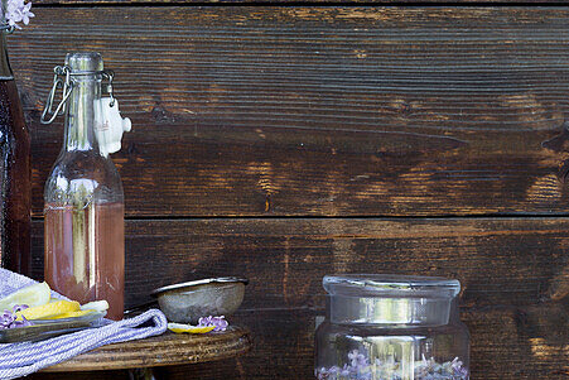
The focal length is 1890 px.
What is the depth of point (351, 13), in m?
1.951
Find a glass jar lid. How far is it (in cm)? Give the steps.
Position in the image: (390, 299)
Edge pixels: (329, 299), (453, 301)
Size in the image = sqrt((453 - 329)**2 + (301 - 299)**2) = 124 px
Real size ~ 11.8 cm
Depth = focal length * real size / size in the image = 1890 * 11.8 / 124 = 179.9 cm
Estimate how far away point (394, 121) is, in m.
1.956
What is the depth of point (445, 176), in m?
1.963
